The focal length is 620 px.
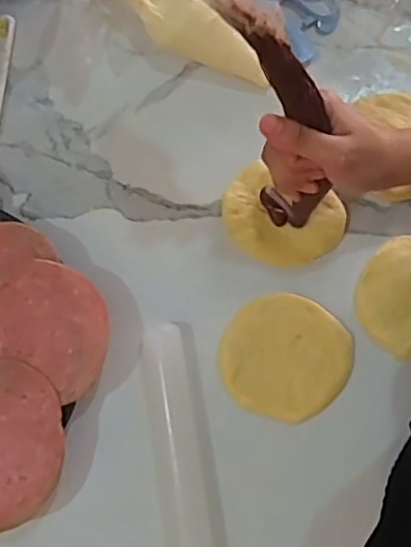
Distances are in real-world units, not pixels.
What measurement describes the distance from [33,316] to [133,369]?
80 mm

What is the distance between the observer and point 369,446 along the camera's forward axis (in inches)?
17.89

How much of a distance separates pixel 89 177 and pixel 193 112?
9.7 centimetres

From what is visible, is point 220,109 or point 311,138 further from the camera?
point 220,109

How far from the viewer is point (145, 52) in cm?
50.2

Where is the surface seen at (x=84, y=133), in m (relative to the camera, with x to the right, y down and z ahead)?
(-0.096, -0.113, 0.493)

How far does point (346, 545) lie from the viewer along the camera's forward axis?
1.430 ft

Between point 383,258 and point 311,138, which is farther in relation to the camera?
point 383,258

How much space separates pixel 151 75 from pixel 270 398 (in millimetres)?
268

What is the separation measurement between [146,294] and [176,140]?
124 millimetres

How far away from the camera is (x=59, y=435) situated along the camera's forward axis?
42.4 cm

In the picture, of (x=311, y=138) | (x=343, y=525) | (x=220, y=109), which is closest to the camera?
(x=311, y=138)

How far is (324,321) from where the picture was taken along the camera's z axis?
450 mm

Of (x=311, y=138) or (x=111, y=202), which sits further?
(x=111, y=202)

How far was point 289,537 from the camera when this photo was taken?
43.8 centimetres

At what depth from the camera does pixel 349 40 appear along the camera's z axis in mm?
495

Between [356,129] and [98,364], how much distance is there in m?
0.229

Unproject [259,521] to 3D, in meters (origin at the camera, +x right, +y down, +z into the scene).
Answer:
(0.038, 0.167, 0.441)

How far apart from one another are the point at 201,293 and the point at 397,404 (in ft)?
0.534

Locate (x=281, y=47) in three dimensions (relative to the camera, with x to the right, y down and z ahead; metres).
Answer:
(0.042, -0.126, 0.332)

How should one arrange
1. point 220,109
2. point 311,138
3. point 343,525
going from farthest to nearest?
point 220,109 > point 343,525 > point 311,138

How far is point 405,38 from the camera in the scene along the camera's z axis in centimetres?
49.2

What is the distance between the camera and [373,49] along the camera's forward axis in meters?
0.493
